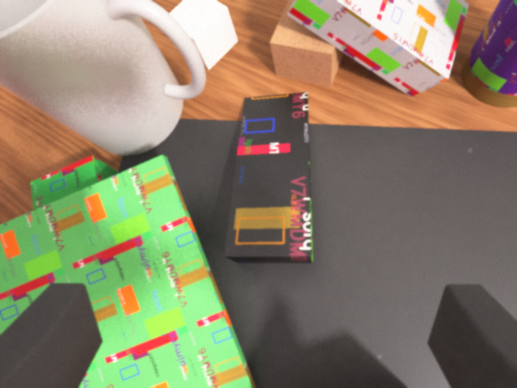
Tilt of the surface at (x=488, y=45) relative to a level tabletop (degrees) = 90
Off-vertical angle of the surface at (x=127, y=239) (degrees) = 75
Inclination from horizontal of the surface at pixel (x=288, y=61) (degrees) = 90
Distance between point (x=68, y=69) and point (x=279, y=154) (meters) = 0.137
